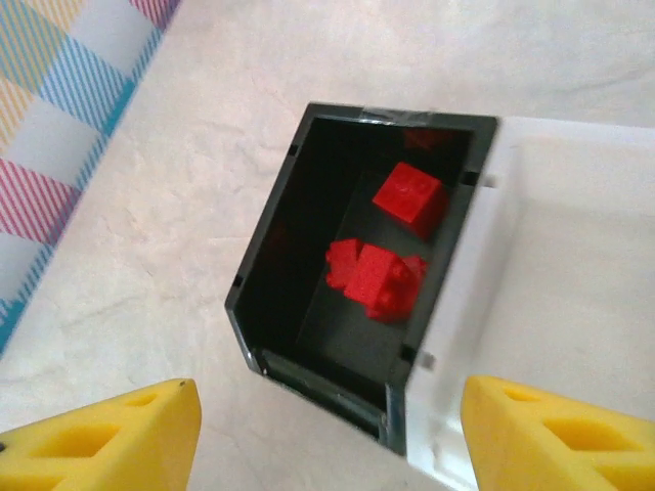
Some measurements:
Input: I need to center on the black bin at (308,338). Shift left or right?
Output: left
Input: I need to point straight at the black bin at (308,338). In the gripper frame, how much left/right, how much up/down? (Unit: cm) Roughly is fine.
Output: 1 left and 12 down
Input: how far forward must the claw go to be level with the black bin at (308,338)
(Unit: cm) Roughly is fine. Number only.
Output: 17
